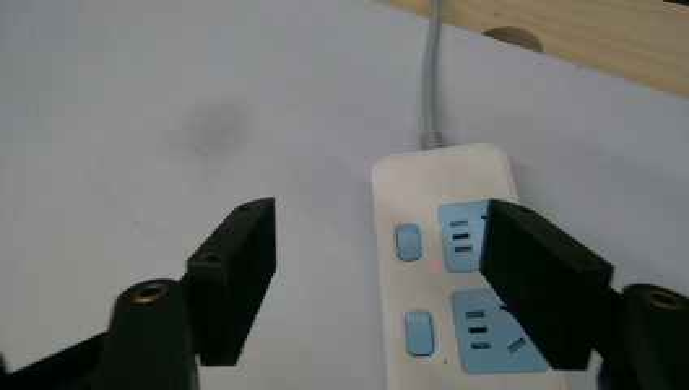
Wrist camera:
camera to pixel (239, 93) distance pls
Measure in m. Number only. 0.275
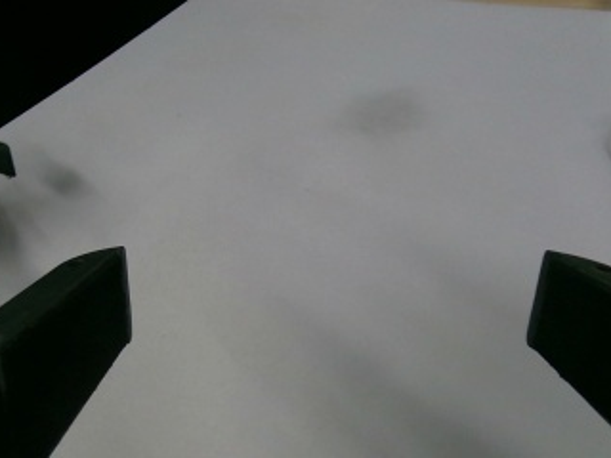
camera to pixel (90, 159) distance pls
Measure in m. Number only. 0.379
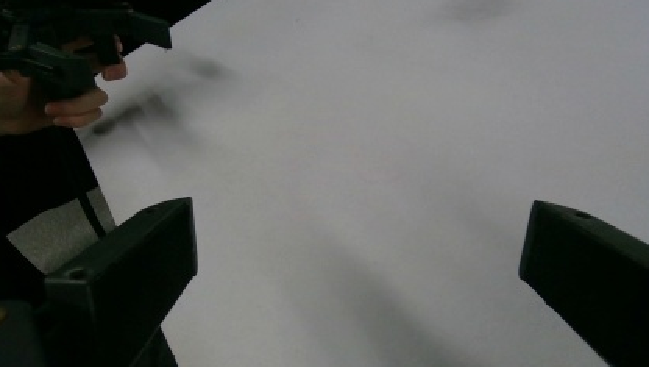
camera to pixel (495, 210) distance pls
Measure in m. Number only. 0.175
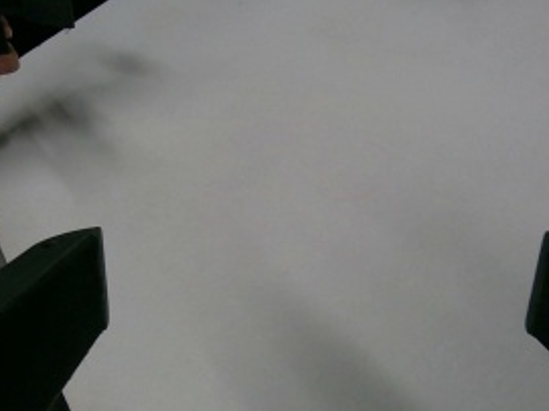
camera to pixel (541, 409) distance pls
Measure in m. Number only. 0.130
